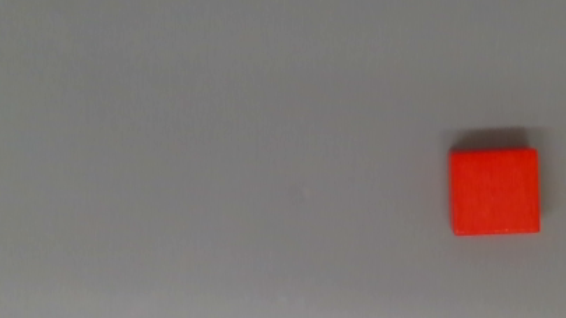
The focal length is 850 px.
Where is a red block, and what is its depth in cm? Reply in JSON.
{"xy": [495, 187], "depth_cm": 44.6}
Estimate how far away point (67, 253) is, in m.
0.477
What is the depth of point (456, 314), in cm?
47.1
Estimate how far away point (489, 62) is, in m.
0.458
